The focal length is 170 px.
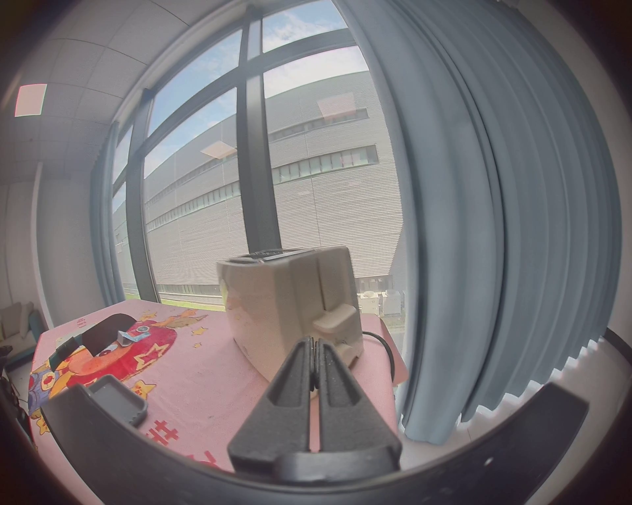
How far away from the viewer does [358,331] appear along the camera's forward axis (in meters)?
0.20

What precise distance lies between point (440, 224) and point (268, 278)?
0.39 m

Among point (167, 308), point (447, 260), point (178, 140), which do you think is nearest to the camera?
point (447, 260)

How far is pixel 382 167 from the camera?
1.902 feet

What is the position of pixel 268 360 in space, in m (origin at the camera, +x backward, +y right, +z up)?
(-0.161, -0.050, -0.117)

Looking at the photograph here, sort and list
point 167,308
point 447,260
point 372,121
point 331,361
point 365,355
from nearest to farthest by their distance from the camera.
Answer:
point 331,361, point 365,355, point 447,260, point 167,308, point 372,121

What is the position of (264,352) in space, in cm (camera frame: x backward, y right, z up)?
(-16.3, -5.3, -10.8)

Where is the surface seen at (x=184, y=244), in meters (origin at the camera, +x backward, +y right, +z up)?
(-0.973, -0.861, 0.050)

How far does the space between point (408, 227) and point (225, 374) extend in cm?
47.2

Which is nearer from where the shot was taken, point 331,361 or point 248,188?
point 331,361

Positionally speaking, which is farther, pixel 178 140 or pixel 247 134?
pixel 178 140

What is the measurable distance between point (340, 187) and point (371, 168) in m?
0.14

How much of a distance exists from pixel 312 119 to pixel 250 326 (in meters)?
0.79

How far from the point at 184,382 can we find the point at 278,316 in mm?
207

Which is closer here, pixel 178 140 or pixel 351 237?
pixel 351 237

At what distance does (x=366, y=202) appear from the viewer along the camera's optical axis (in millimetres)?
626

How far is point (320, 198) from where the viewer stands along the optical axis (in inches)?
26.52

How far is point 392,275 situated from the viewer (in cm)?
64.4

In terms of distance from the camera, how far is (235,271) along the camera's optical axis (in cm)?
18.0

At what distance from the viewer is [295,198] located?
2.301ft

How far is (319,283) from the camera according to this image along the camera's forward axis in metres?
0.17

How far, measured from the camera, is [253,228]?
0.65 metres

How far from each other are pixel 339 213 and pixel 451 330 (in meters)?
0.54
